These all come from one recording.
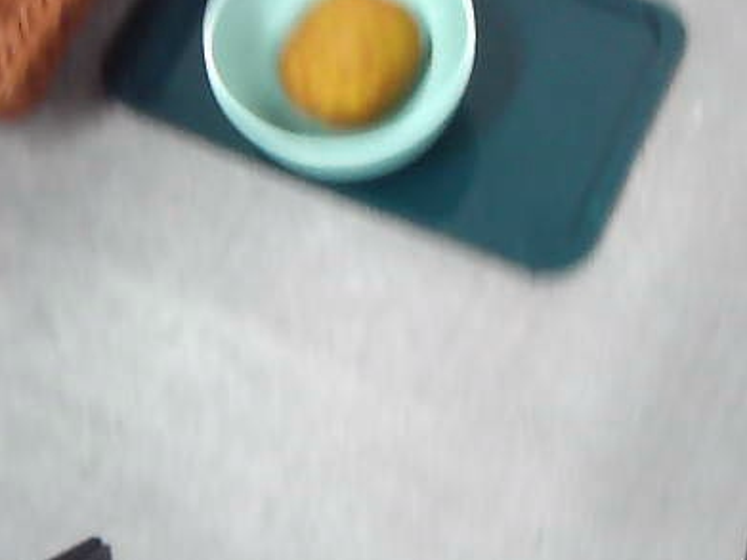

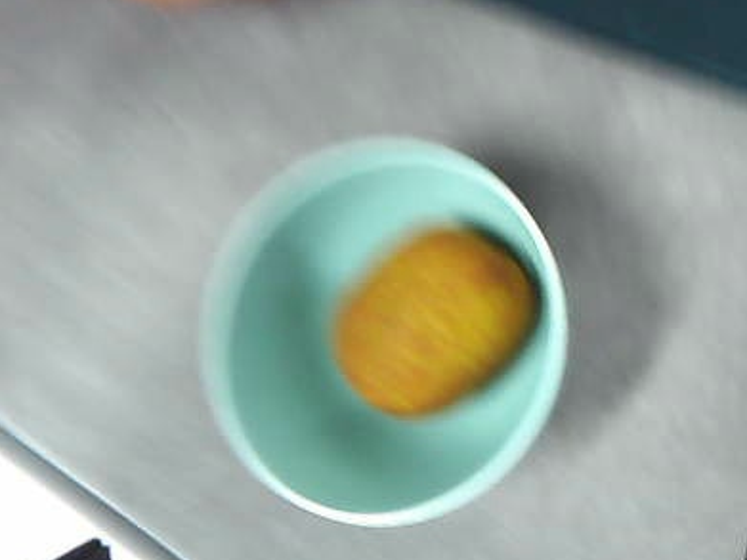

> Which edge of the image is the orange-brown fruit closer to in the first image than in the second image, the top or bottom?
top
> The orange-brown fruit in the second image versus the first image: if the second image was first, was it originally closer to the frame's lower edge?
yes
